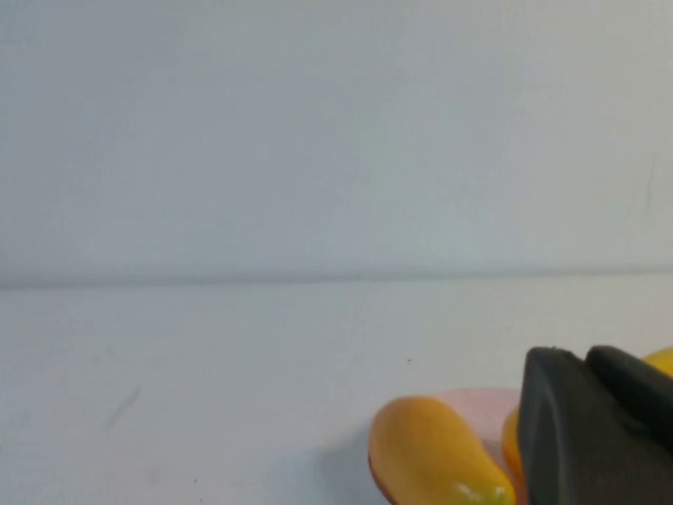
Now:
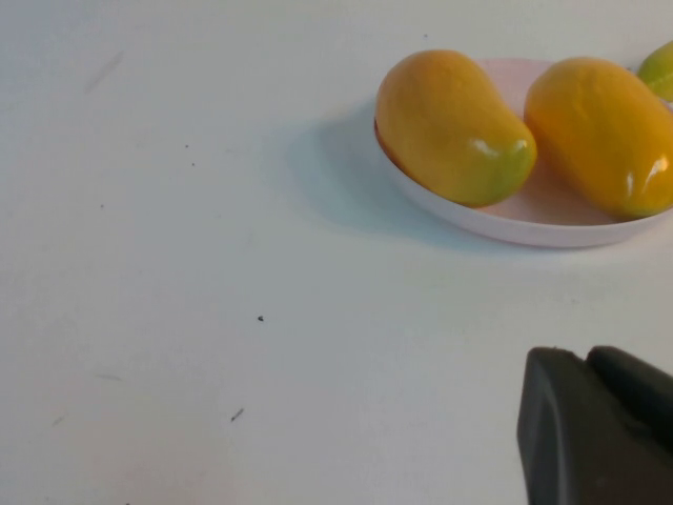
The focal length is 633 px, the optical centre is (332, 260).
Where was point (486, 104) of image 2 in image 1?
[464, 450]
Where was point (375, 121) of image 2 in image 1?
[369, 456]
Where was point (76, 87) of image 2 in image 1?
[99, 420]
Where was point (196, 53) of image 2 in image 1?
[209, 382]
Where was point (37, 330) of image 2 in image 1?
out of view
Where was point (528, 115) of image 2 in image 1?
[504, 448]
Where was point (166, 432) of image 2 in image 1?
out of view
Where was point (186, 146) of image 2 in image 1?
[196, 479]
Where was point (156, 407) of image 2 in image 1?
out of view
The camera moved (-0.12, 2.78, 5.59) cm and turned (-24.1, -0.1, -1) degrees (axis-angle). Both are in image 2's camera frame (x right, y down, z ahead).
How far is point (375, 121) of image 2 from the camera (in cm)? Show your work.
In image 1: (369, 456)
Lens distortion: small
Without the rotation = (369, 456) rotated by (24.1, 0.1, 1) degrees = (368, 184)
Parallax in y = 184 - 121 = 63 px
Pixels from centre = 184 - 260 = -76 px
Depth = (focal length · move down - pixels from centre · move ahead) / parallax = (633 · 2.78 - (-76) · 5.59) / 63 = (1759.74 - (-424.84)) / 63 = 2184.58 / 63 = 34.7 cm
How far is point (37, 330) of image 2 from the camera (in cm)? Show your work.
In image 1: out of view, so can't triangulate
Depth ≈ 28.2 cm
